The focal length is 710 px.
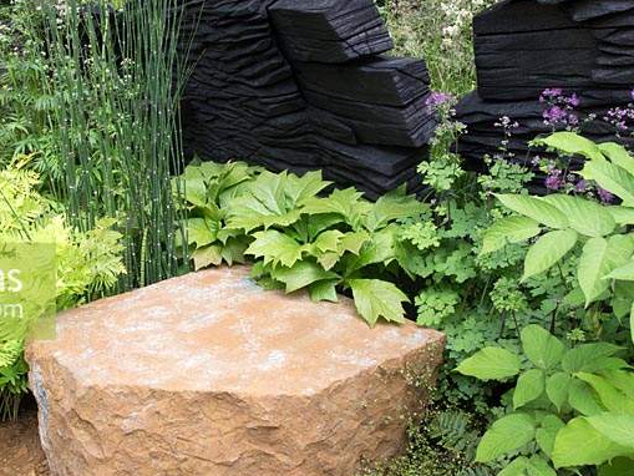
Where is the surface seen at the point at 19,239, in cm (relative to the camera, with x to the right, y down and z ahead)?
(-91, 1, 212)

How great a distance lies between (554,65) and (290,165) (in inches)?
44.9

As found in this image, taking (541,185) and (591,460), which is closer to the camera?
(591,460)

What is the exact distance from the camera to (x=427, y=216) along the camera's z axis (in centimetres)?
241

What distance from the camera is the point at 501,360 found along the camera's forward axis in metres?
1.54

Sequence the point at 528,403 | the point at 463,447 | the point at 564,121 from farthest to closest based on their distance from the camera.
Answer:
the point at 564,121
the point at 463,447
the point at 528,403

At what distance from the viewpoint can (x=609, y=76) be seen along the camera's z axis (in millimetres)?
2225

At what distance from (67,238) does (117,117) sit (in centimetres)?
46

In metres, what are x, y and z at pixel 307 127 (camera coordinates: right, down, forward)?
(-0.04, -0.45, 2.94)

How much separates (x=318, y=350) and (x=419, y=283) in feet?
1.95

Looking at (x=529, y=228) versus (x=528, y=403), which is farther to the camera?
(x=528, y=403)

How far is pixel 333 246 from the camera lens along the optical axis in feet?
7.37

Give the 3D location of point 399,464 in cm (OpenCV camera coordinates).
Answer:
(21, 60, 192)

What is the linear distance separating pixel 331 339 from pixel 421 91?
1024mm

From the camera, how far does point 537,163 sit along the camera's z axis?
233cm

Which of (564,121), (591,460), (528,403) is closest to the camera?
(591,460)

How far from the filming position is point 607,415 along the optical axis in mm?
1196

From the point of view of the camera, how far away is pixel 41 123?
3.14m

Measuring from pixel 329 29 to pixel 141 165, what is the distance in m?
0.81

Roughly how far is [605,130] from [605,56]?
22cm

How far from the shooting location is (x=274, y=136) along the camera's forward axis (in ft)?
10.0

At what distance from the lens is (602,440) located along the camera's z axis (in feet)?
4.14

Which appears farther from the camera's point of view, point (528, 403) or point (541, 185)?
point (541, 185)
